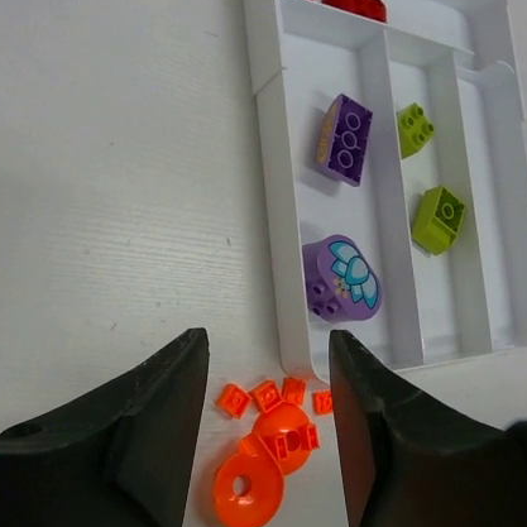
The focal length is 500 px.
Tell me whether the white tray @ (x=473, y=300) is left or right of the orange round disc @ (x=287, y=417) in the image.
right
Which direction, right or left, would a robot push the printed purple brick @ (x=346, y=123) to get it to the white tray @ (x=473, y=300)?
right
Going by the picture alone, is the white tray @ (x=473, y=300) up or down from the orange round disc? One word.
up
